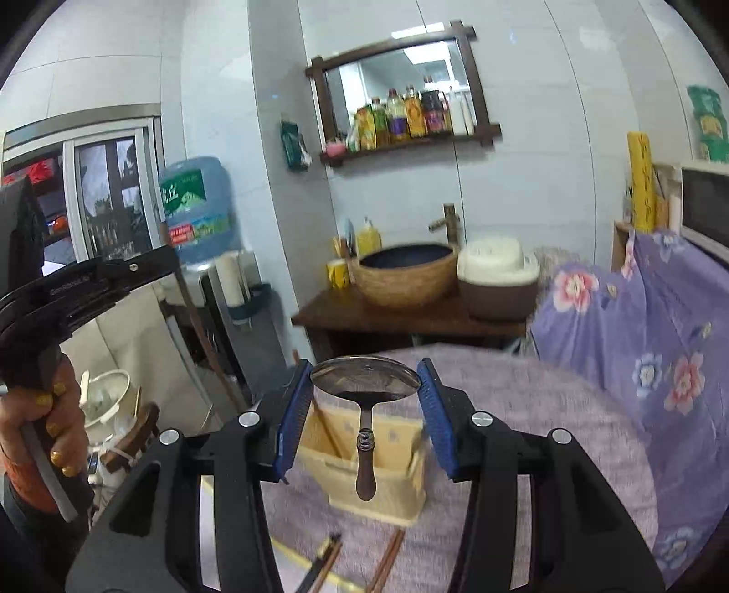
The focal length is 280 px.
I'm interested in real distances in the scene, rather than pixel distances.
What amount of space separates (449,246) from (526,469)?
96.4 cm

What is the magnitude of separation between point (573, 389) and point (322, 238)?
1.067 meters

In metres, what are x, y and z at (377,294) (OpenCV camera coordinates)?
(0.038, 0.001, 0.875)

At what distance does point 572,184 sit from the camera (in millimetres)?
818

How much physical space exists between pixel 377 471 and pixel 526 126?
1.170 meters

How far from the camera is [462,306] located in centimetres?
82.3

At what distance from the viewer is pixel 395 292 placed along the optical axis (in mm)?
834

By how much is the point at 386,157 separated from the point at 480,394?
98.5cm

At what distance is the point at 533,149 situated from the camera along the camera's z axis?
2.734ft

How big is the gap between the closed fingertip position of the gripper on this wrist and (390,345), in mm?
1074

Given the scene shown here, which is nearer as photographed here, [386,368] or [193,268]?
[386,368]

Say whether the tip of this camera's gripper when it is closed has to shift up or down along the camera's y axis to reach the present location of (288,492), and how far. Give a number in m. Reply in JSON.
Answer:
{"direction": "down", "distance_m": 0.270}

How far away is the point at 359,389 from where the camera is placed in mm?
118

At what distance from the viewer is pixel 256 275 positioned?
1046 mm

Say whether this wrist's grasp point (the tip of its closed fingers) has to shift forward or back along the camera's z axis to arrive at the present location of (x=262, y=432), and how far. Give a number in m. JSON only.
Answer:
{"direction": "back", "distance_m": 0.056}

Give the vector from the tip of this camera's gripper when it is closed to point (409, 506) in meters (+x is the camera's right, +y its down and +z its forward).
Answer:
(0.050, 0.206, 0.123)

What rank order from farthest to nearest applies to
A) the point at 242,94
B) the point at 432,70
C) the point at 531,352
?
the point at 432,70 > the point at 242,94 > the point at 531,352

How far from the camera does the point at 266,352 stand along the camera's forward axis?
110.0cm

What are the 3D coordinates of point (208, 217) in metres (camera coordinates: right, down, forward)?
(-0.547, -0.269, 0.845)

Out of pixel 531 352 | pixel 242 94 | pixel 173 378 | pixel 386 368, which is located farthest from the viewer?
pixel 173 378

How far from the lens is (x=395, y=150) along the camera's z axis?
105.5 cm

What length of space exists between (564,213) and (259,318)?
4.258ft

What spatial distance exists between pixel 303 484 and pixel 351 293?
81.5 cm

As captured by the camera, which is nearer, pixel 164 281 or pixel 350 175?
pixel 164 281

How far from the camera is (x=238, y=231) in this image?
3.334 feet

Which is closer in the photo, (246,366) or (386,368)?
(386,368)

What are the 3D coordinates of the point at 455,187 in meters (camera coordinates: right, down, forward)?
(0.362, -0.429, 1.025)
